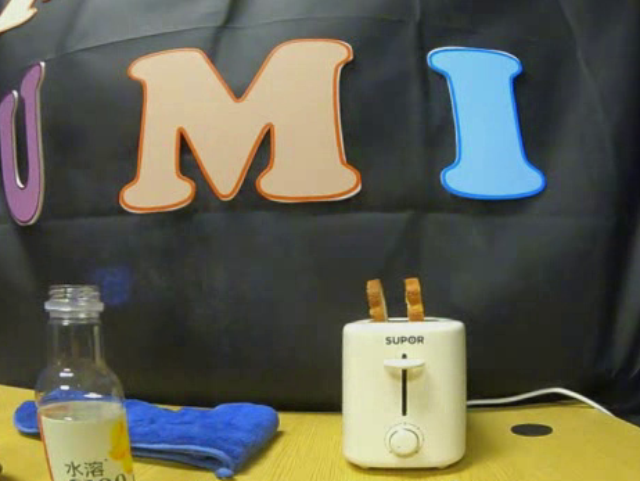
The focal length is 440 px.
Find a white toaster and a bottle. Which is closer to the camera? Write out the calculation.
White toaster: pixel (403, 365), depth: about 39.9 cm
Bottle: pixel (83, 431), depth: about 23.1 cm
Compare the depths: 23.1 < 39.9
Closer to the camera: bottle
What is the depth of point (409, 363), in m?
0.398
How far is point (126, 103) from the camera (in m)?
0.628
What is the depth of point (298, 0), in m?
0.615
